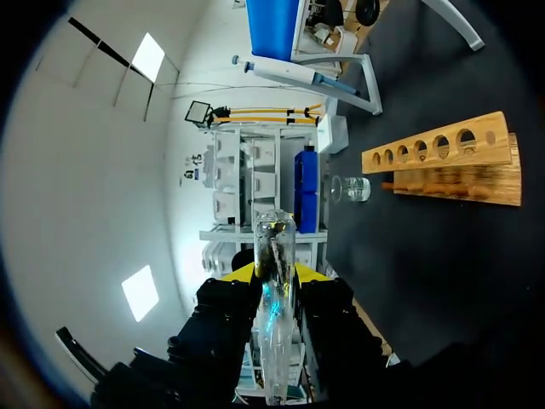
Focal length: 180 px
the point at <129, 141> distance from viewpoint (feet) = 4.8
z offset the point at <198, 284> from the point at <328, 264> (feet) = 1.6
the point at <324, 181> camera depth (feet) = 7.1
